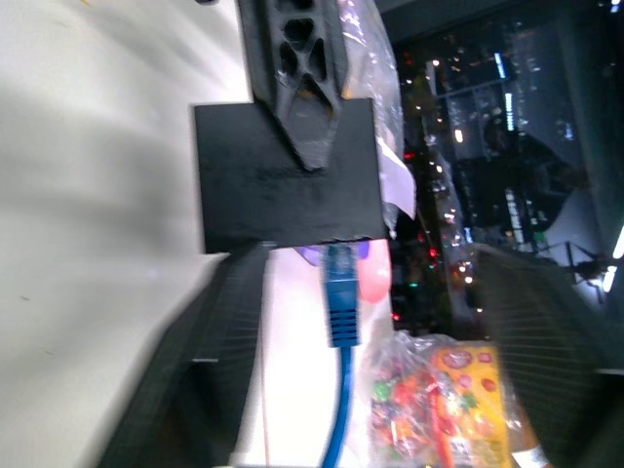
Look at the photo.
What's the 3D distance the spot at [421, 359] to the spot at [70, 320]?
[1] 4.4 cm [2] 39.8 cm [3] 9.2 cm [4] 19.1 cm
2
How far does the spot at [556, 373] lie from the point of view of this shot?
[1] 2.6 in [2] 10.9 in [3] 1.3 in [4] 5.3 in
1
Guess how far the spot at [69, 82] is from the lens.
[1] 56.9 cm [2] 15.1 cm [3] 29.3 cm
2
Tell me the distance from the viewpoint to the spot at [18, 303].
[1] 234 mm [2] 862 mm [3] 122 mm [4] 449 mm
3
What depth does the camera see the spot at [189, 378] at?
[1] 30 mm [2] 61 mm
2
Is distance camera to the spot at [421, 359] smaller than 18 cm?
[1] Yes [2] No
2
